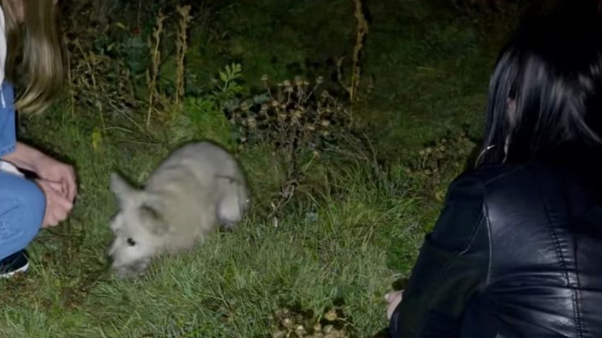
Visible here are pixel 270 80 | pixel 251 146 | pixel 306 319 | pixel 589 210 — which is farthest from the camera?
pixel 270 80

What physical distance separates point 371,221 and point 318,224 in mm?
233

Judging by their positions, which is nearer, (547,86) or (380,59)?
(547,86)

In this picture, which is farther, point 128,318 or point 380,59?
point 380,59

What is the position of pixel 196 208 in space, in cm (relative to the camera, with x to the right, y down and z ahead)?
(-46, 17, 412)

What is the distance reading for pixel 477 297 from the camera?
2438 millimetres

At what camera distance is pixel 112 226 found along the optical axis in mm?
4101

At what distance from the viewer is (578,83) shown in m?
2.39

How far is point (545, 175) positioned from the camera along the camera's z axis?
230 centimetres

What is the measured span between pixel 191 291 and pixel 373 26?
3082 millimetres

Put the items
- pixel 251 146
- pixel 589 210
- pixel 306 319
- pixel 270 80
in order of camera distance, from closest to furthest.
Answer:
pixel 589 210 → pixel 306 319 → pixel 251 146 → pixel 270 80

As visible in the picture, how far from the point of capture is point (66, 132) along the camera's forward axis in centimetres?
471

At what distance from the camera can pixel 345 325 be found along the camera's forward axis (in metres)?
3.44

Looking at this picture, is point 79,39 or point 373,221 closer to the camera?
point 373,221

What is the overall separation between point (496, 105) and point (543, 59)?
0.19 metres

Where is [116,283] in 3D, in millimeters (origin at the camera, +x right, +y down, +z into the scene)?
(-758, 472, 3852)

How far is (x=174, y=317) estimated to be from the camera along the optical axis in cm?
361

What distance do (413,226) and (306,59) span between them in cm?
189

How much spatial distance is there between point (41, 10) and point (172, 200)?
104cm

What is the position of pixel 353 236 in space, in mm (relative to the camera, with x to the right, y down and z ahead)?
(219, 287, 4014)

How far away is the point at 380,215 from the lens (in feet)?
13.7

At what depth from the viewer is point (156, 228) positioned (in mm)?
3995

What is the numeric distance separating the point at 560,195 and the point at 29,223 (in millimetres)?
2130
